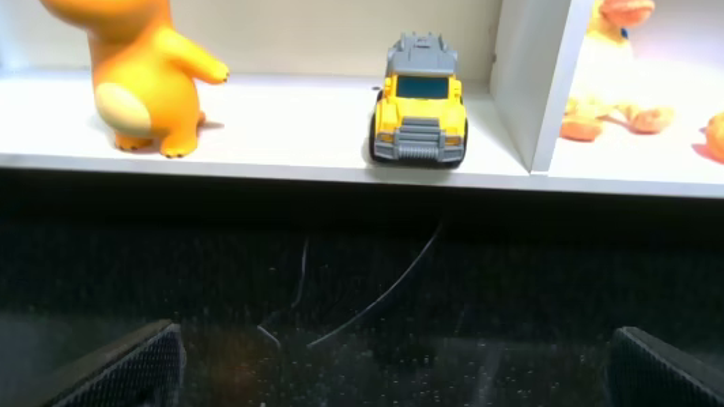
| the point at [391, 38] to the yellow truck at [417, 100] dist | 18 centimeters |
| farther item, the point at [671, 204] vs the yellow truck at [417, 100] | the point at [671, 204] |
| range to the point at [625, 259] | 36 centimeters |
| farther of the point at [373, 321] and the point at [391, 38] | the point at [391, 38] |
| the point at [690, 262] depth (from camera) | 36 centimeters |
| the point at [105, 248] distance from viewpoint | 37 centimeters |
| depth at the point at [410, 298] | 33 centimeters |
